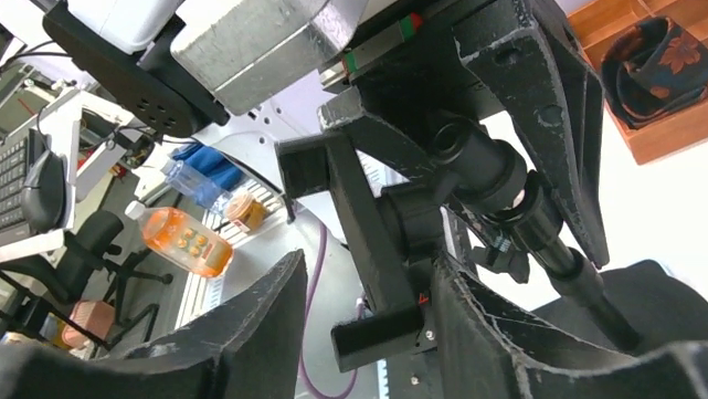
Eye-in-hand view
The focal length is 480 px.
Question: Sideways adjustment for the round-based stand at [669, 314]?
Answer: Right by 261 mm.

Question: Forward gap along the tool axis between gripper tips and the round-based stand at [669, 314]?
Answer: 107 mm.

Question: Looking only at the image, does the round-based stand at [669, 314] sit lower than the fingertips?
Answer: Yes.

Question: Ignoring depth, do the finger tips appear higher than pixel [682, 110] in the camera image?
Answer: No.

